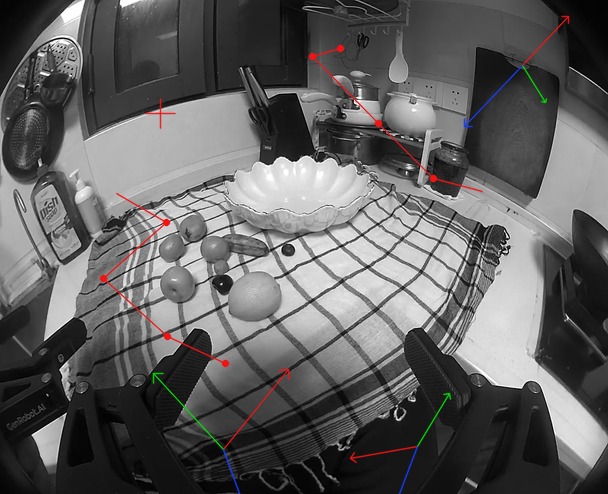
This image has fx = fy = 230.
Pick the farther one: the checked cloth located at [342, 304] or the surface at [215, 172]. surface at [215, 172]
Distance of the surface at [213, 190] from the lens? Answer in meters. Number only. 0.556
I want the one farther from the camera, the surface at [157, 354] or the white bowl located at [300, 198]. white bowl located at [300, 198]
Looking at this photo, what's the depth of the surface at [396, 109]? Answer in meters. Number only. 0.530
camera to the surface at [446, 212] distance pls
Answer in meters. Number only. 0.463
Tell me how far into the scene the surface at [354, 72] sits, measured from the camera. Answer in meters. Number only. 0.562
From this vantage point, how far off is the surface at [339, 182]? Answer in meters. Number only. 0.507
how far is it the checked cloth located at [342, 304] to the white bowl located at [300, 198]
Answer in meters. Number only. 0.294
